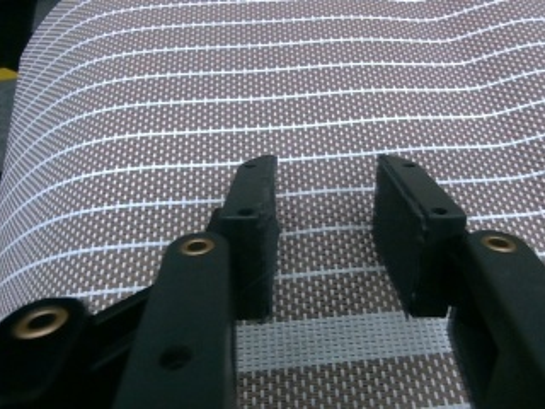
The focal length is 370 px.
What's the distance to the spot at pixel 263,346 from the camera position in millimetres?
111 millimetres

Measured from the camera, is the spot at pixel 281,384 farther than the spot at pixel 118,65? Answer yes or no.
no

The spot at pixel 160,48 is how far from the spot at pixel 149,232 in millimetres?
91 millimetres

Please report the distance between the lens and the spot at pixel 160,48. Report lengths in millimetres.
173 millimetres

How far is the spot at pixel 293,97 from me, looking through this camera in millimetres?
156 millimetres

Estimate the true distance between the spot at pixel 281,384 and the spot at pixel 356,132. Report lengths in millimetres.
95 millimetres

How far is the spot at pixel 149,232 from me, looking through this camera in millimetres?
131 millimetres

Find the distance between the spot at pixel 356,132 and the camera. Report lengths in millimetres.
146 millimetres

